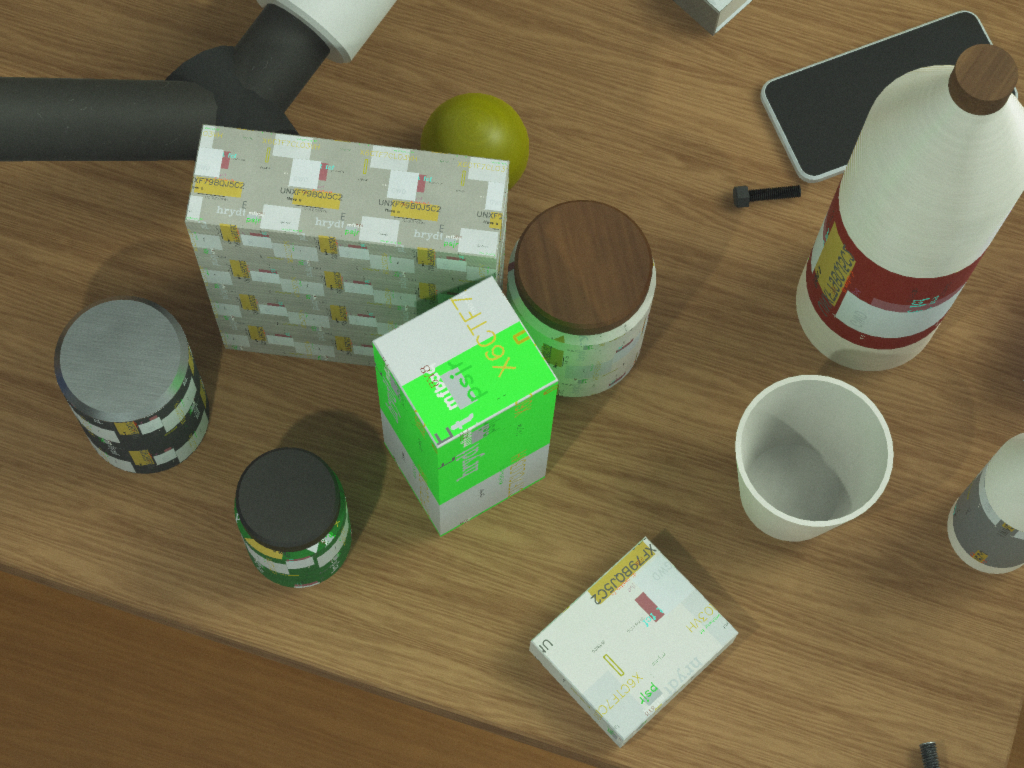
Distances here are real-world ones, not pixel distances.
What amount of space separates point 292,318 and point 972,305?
419 millimetres

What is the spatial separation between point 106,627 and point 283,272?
1005 millimetres

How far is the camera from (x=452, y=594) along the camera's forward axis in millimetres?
1232

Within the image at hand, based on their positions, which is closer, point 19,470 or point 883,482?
point 883,482

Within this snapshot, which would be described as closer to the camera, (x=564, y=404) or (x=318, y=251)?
(x=318, y=251)

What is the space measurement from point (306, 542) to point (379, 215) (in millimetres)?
186

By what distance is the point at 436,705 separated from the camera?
3.976 feet

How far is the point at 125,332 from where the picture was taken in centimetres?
116.2

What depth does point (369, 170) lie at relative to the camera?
43.26 inches

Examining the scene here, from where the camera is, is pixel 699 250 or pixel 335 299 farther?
pixel 699 250

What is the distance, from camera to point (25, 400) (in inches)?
49.73

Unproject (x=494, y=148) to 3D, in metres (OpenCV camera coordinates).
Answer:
(-0.010, -0.140, 1.255)

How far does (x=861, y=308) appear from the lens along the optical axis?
1195 millimetres

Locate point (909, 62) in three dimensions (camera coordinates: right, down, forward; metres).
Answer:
(0.253, -0.204, 1.339)

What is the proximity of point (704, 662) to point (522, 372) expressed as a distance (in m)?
0.223

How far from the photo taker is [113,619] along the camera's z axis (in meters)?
2.064

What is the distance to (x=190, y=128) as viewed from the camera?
120.7cm
